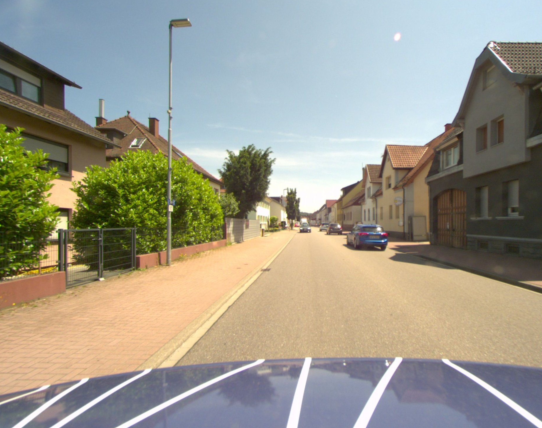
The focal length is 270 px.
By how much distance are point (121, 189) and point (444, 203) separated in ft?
54.8

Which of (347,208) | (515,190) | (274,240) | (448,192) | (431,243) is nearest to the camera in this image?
(515,190)

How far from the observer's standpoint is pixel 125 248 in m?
8.73

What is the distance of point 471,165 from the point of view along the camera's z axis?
12099mm

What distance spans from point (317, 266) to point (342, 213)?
169ft

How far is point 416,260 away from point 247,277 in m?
7.81

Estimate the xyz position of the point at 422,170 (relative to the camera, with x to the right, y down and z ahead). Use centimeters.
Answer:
(1236, -356, 2021)

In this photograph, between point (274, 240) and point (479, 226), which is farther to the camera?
point (274, 240)

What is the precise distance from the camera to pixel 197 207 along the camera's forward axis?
12.4m

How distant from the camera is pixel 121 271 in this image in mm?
8790

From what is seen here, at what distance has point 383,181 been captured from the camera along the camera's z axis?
2736 centimetres

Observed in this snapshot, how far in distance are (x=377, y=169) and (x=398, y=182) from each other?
10.5 m

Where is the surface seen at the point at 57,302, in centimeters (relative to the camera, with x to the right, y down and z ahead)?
(-412, 177, 588)

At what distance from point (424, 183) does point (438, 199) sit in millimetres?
4959

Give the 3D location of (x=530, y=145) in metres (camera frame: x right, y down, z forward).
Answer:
(9.55, -2.55, 8.67)

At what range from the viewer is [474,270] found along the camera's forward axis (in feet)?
26.0

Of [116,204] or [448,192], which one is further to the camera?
[448,192]

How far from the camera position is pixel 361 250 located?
1407 centimetres

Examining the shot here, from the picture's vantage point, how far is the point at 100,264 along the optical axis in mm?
8667

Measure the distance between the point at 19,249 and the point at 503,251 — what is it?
15.2 metres

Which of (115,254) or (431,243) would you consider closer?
(115,254)

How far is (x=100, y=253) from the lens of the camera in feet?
28.5

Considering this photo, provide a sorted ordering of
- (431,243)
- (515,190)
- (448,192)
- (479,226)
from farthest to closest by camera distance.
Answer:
(431,243) > (448,192) > (479,226) > (515,190)
